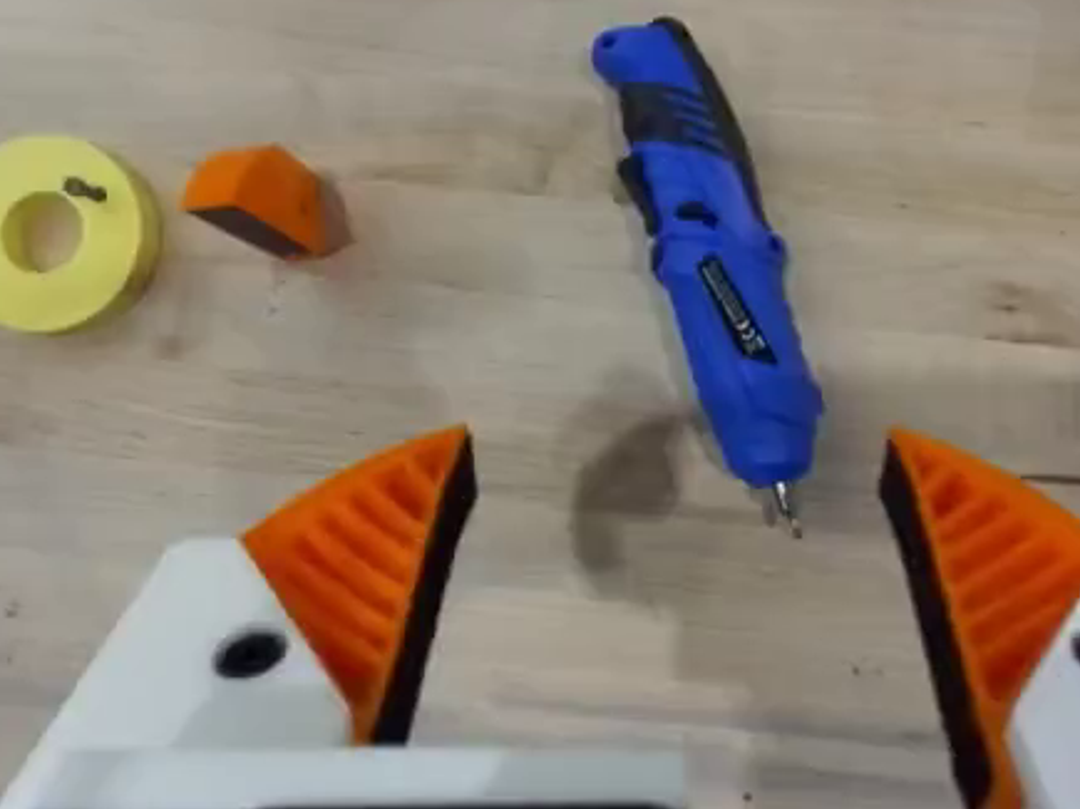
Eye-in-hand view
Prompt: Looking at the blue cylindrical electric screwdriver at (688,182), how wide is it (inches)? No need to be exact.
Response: 2 inches

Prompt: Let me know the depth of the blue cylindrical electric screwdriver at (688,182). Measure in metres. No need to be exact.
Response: 0.37 metres

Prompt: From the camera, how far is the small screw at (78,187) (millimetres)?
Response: 388 millimetres

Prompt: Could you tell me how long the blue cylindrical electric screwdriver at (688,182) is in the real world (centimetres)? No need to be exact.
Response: 20 centimetres

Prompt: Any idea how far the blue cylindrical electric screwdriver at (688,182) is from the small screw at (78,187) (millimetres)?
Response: 261 millimetres

